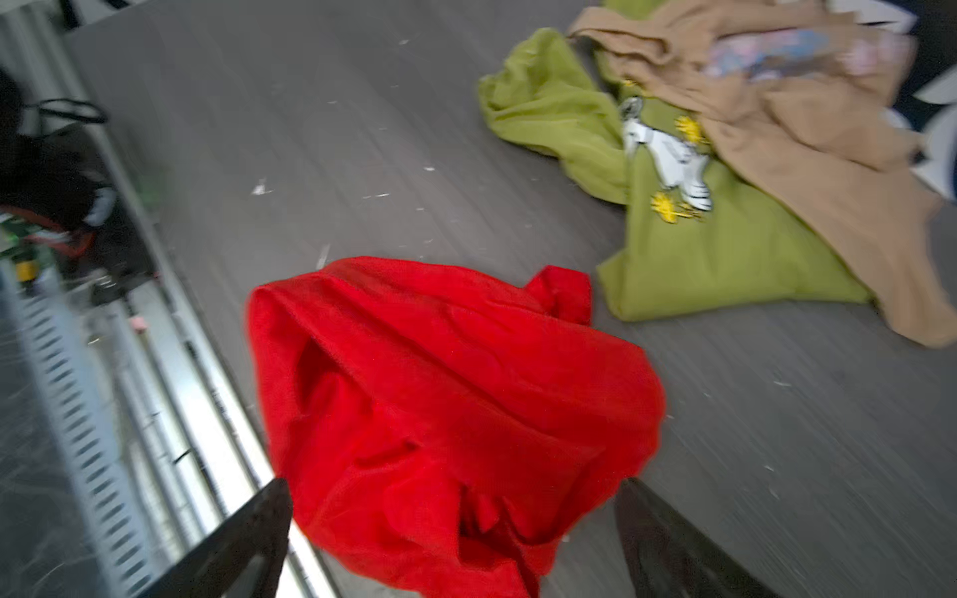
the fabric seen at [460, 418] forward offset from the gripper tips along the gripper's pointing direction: 0.104m
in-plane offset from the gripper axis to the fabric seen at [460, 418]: right 0.004m, down 0.077m
